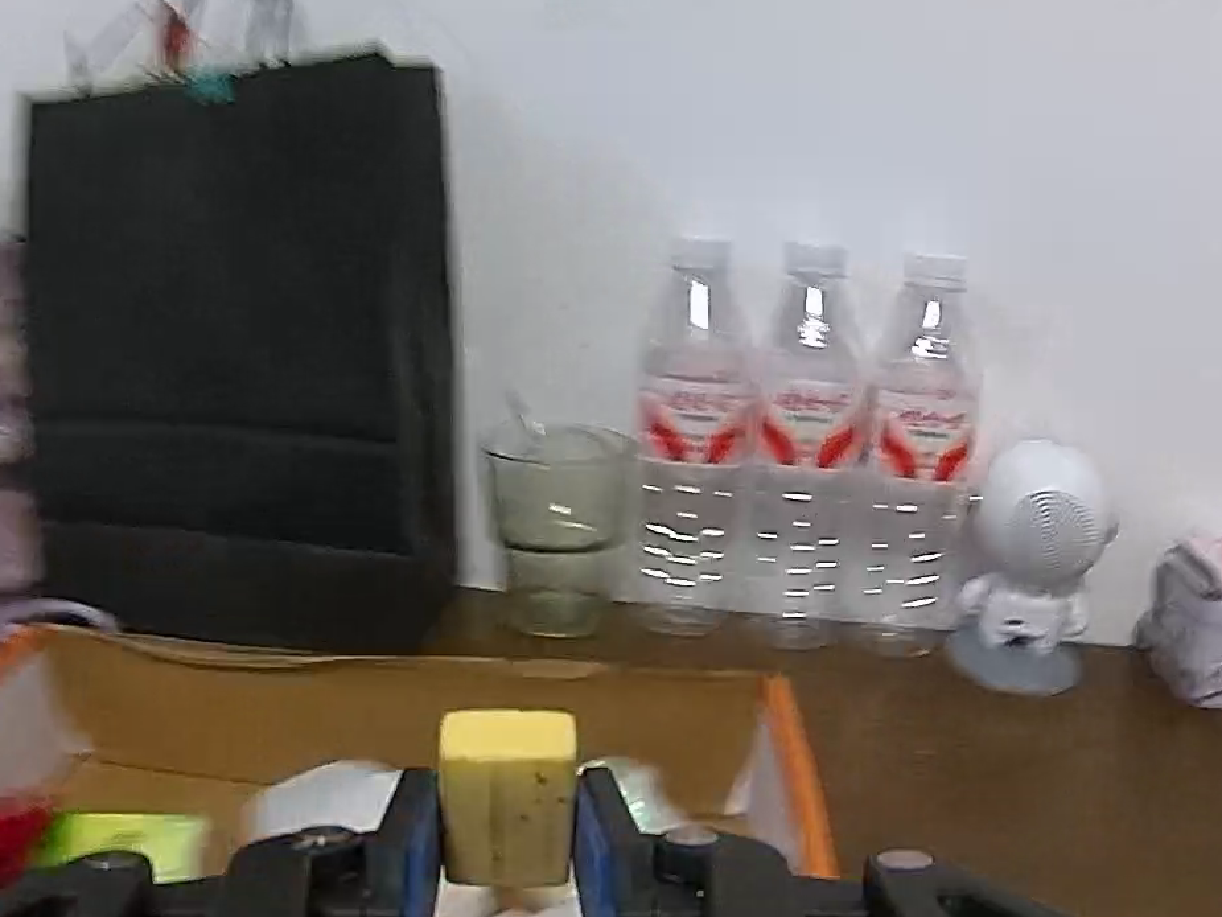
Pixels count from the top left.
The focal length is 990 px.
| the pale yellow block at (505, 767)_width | 17 millimeters. |
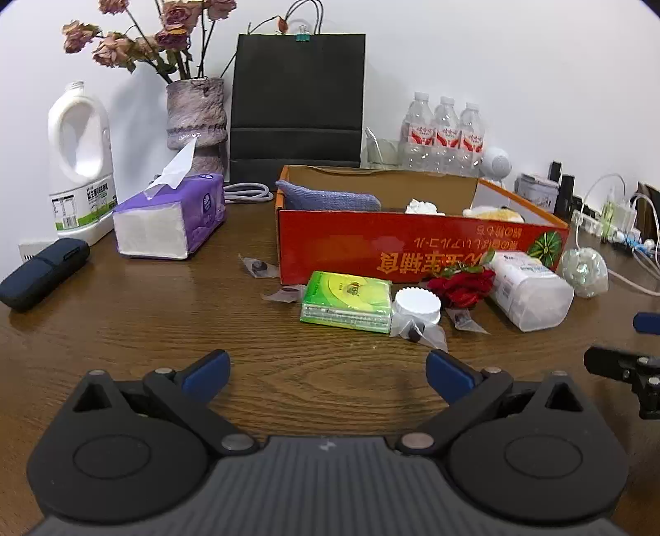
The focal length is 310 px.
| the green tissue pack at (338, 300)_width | 65 millimeters. |
